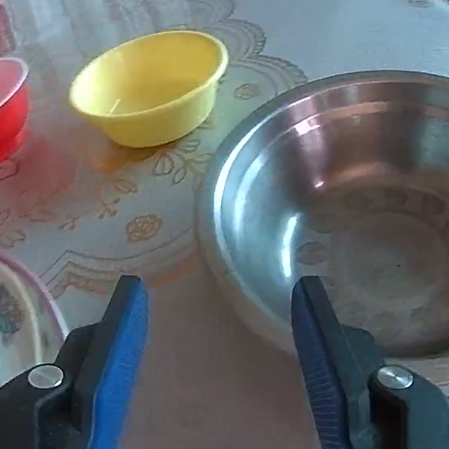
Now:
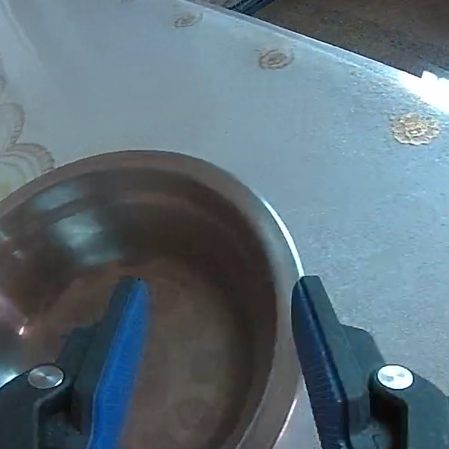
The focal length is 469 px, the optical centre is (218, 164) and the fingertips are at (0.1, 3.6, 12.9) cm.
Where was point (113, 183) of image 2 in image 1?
[430, 99]
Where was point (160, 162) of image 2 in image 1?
out of view
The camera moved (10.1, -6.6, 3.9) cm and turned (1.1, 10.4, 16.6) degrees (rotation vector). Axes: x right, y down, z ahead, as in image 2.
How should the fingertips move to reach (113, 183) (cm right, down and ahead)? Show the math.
In image 1: (430, 99)
Lens distortion: too large to triangulate
Estimated depth ~ 21.5 cm
Right of the camera = (x - centre x) * depth / focal length = (113 - 218) * 21.5 / 469 = -4.8 cm
Down from the camera = (y - centre y) * depth / focal length = (183 - 164) * 21.5 / 469 = 0.9 cm
Offset = (right, down, depth) - fingertips = (-4.8, 0.9, 21.5) - (0.1, 3.6, 12.9) = (-4.9, -2.7, 8.6) cm
Between the fingers? no
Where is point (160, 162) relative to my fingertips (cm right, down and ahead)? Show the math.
In image 1: out of view, so can't triangulate
Estimated depth ~ 20.7 cm
Right of the camera = (x - centre x) * depth / focal length = (160 - 218) * 20.7 / 469 = -2.6 cm
Down from the camera = (y - centre y) * depth / focal length = (162 - 164) * 20.7 / 469 = -0.1 cm
Offset = (right, down, depth) - fingertips = (-2.6, -0.1, 20.7) - (0.1, 3.6, 12.9) = (-2.7, -3.7, 7.8) cm
Between the fingers? no
